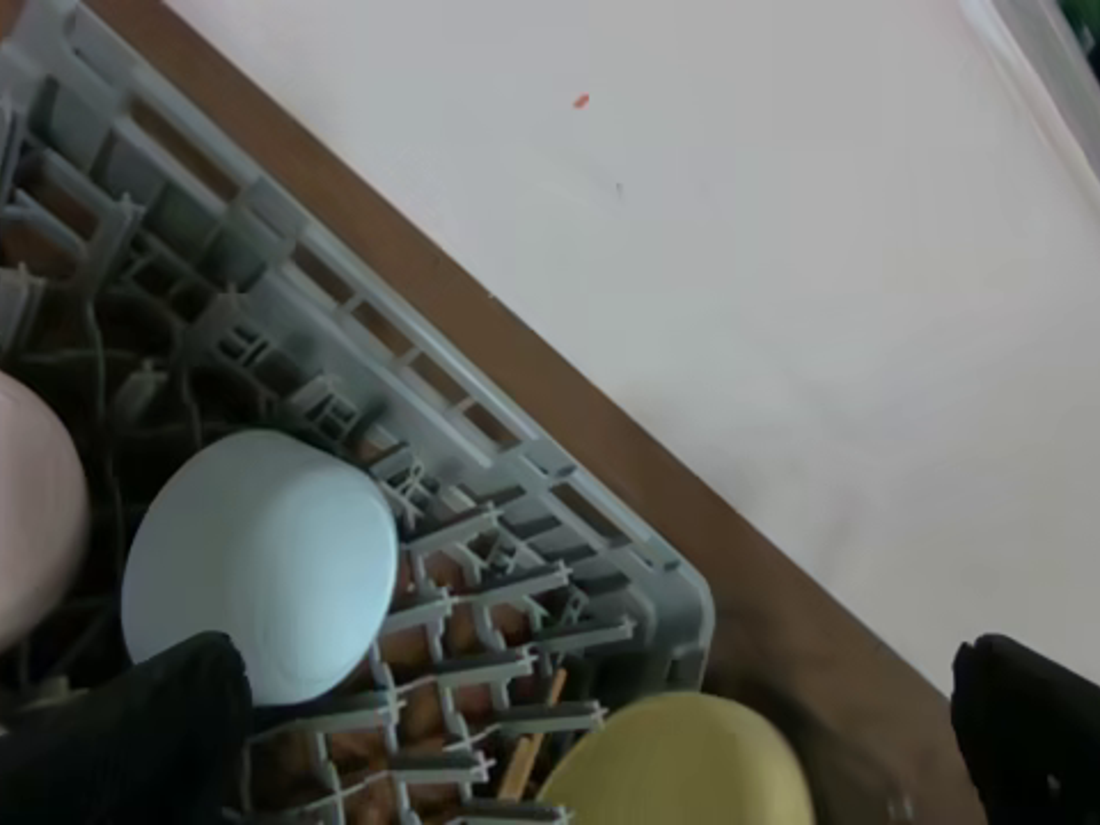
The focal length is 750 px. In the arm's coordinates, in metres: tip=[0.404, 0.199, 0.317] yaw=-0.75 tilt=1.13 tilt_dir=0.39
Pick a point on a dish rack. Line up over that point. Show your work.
Dish rack: at (88, 250)
Spot straight below the gripper: (71, 771)
Error right in the image: about -0.065 m (measured in the arm's xy plane; from this camera angle, the point appears right of the landing spot)
Error up in the image: about 0.220 m
Image right, in the arm's axes = (cos(yaw), sin(yaw)) = (cos(-0.75), sin(-0.75)) = (0.732, -0.682)
Image up, in the arm's axes = (-sin(yaw), cos(yaw)) = (0.682, 0.732)
Move = error right * image right + error up * image up = -0.065 * (0.732, -0.682) + 0.220 * (0.682, 0.732) = (0.102, 0.205) m
Goal = tip + move = (0.404, 0.199) + (0.102, 0.205) = (0.506, 0.404) m
Distance to move = sqrt(0.102^2 + 0.205^2) = 0.229 m
Lined up before moving (within 0.02 m)? 0.229 >= 0.02, so no
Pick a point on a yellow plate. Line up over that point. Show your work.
Yellow plate: at (688, 759)
Spot straight below the gripper: (71, 771)
Error right in the image: about 0.252 m
Error up in the image: about 0.014 m
Image right, in the arm's axes = (cos(yaw), sin(yaw)) = (cos(-0.75), sin(-0.75)) = (0.732, -0.682)
Image up, in the arm's axes = (-sin(yaw), cos(yaw)) = (0.682, 0.732)
Move = error right * image right + error up * image up = 0.252 * (0.732, -0.682) + 0.014 * (0.682, 0.732) = (0.194, -0.162) m
Goal = tip + move = (0.404, 0.199) + (0.194, -0.162) = (0.598, 0.037) m
Distance to move = sqrt(0.194^2 + (-0.162)^2) = 0.253 m
Lined up before moving (within 0.02 m)? 0.253 >= 0.02, so no
